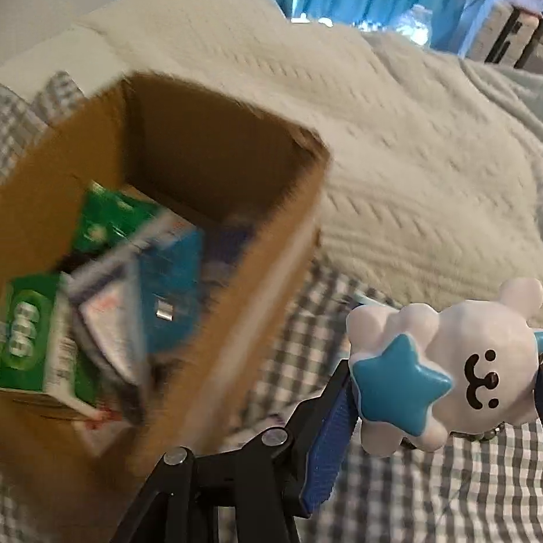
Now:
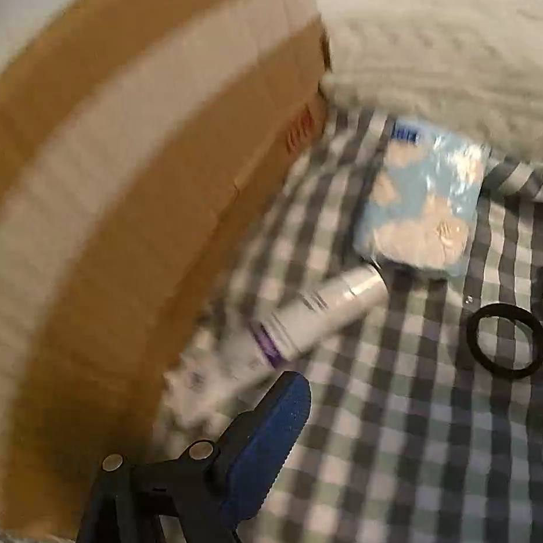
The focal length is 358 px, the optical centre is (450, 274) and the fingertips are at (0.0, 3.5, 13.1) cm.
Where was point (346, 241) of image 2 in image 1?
[326, 369]
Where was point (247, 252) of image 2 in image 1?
[264, 369]
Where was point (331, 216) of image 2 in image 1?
[317, 353]
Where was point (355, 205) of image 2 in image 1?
[331, 347]
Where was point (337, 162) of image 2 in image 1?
[316, 310]
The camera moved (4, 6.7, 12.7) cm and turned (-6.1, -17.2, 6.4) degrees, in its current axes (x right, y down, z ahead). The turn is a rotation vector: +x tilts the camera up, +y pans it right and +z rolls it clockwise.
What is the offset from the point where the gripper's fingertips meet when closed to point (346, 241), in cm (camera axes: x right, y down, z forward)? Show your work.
Same point in image 1: (326, 369)
Lens distortion: too large to triangulate
Estimated depth ≈ 16.1 cm
Right of the camera = (x - centre x) * depth / focal length = (346 - 450) * 16.1 / 358 = -4.7 cm
Down from the camera = (y - centre y) * depth / focal length = (241 - 274) * 16.1 / 358 = -1.5 cm
Offset = (right, down, depth) - fingertips = (-4.7, -1.5, 16.1) - (0.0, 3.5, 13.1) = (-4.7, -5.0, 3.0) cm
If I closed now, would that point be between the fingertips? no
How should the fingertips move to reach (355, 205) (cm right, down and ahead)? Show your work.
Same point in image 1: (331, 347)
Lens distortion: too large to triangulate
Estimated depth ≈ 16.6 cm
Right of the camera = (x - centre x) * depth / focal length = (355 - 450) * 16.6 / 358 = -4.4 cm
Down from the camera = (y - centre y) * depth / focal length = (205 - 274) * 16.6 / 358 = -3.2 cm
Offset = (right, down, depth) - fingertips = (-4.4, -3.2, 16.6) - (0.0, 3.5, 13.1) = (-4.4, -6.7, 3.5) cm
If I closed now, would that point be between the fingertips? no
